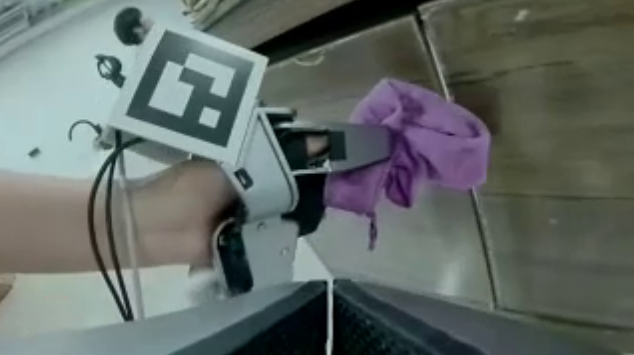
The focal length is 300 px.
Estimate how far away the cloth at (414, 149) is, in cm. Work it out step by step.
True span ≈ 11.4 cm
Edge pixels: (358, 215), (454, 104)
Span in the image = √((454 − 358)² + (215 − 104)²) = 147 px
Distance = focal length × true span / span in the image = 300 × 11.4 / 147 = 23.3 cm
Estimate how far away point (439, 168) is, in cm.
22.7
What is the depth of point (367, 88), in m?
0.295
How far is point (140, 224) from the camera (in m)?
0.151
